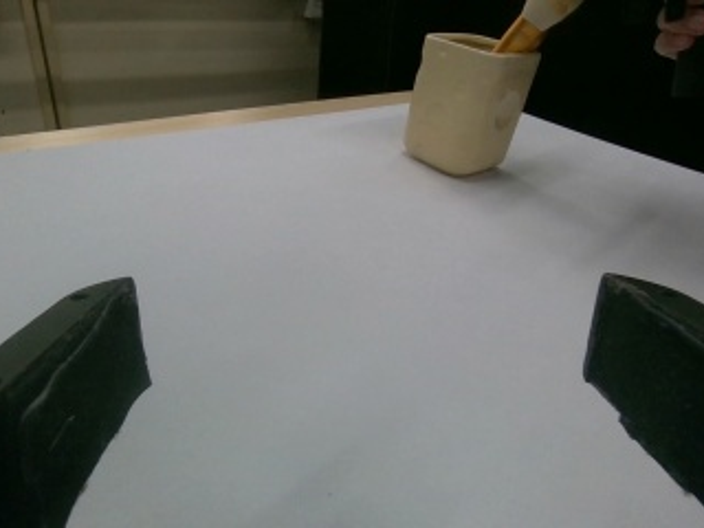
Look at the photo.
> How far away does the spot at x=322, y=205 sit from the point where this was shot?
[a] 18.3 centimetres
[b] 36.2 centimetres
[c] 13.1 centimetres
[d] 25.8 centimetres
b
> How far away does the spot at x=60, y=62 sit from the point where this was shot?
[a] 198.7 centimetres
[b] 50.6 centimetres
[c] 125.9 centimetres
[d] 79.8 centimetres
c
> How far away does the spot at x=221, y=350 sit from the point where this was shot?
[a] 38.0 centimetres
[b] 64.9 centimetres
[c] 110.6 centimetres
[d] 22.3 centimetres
d
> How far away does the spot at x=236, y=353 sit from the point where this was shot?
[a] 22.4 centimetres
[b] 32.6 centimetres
a
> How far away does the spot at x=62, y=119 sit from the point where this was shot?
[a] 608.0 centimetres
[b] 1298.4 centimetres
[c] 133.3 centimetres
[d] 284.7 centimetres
c
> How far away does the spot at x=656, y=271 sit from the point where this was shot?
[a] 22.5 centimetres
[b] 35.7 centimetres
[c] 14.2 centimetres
b
